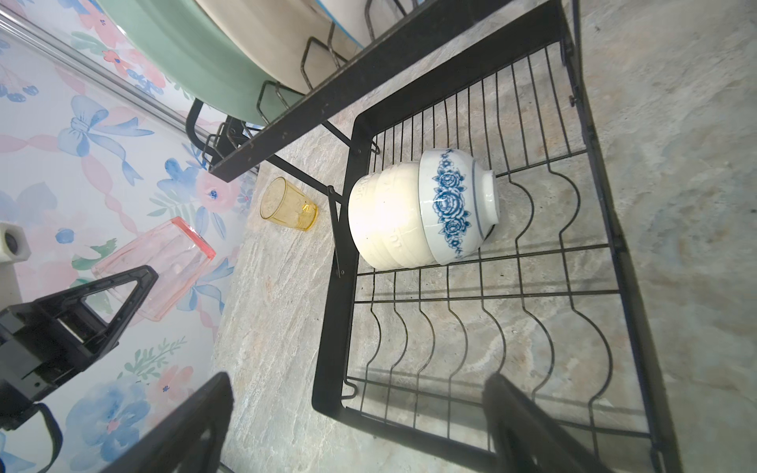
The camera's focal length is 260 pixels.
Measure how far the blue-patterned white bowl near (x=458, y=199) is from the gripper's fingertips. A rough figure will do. 0.18m.
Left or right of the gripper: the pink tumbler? Left.
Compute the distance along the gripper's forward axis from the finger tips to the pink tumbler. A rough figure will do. 0.20m.
